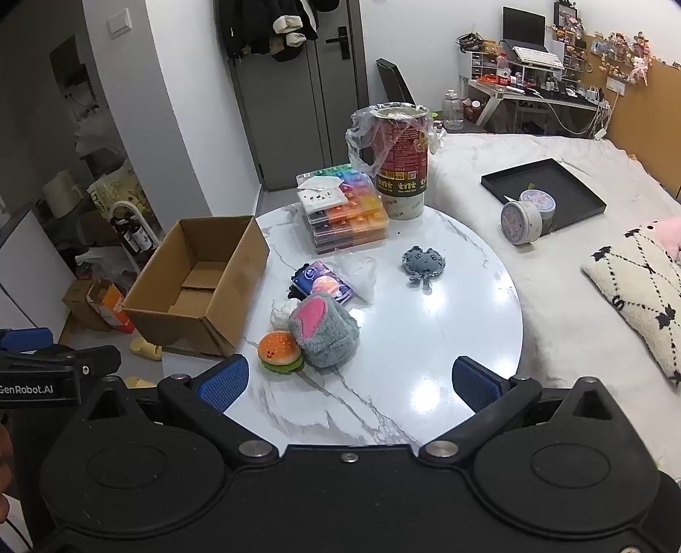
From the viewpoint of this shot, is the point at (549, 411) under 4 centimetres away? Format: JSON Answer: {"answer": false}
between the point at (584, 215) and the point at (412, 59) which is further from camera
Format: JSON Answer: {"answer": "point at (412, 59)"}
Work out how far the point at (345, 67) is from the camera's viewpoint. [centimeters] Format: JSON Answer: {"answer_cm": 157.9}
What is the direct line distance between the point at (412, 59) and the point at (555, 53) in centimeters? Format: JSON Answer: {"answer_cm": 105.8}
